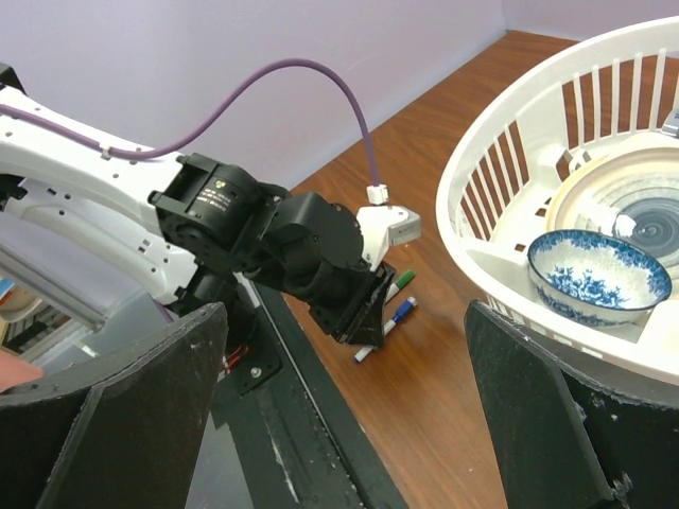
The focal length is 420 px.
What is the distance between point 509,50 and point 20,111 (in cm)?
82.6

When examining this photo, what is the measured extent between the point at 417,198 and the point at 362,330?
0.903ft

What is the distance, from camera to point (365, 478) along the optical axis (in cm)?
43.8

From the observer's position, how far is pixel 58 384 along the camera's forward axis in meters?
0.077

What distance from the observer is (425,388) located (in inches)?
18.55

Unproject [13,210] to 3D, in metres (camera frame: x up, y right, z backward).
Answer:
(0.053, -0.350, -0.430)

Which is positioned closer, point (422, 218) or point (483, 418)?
point (483, 418)

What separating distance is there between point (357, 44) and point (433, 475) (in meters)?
0.717

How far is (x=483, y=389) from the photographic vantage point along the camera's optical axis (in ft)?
0.423

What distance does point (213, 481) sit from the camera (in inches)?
19.59

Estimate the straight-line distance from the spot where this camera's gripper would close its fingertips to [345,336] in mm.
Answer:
299

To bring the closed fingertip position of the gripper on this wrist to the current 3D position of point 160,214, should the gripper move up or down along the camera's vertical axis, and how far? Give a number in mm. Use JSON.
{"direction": "up", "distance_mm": 56}

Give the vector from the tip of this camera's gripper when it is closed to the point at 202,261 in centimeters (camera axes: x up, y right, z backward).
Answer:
(1.8, -13.1, -22.8)

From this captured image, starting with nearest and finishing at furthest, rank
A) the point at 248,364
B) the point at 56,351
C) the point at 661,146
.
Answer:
the point at 661,146 → the point at 248,364 → the point at 56,351

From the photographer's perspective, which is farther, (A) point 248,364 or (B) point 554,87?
(A) point 248,364

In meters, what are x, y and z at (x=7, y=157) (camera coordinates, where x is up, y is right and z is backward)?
(0.088, -0.290, -0.352)

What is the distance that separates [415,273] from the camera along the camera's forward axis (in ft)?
1.896

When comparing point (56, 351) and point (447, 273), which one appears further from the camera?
point (56, 351)

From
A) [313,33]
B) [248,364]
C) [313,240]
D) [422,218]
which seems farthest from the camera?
[313,33]

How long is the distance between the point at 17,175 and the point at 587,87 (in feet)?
2.234

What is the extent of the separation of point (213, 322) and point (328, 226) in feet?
0.674

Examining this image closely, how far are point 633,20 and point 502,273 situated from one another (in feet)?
1.798

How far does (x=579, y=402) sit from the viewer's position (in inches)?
3.00

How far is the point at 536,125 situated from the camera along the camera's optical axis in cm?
51.7

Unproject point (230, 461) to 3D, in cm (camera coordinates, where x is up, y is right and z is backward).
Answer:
(-24.6, -14.3, -50.6)

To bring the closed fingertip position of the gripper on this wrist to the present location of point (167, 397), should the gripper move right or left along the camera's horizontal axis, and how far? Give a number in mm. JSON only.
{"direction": "left", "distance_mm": 43}

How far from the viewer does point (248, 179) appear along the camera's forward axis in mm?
364
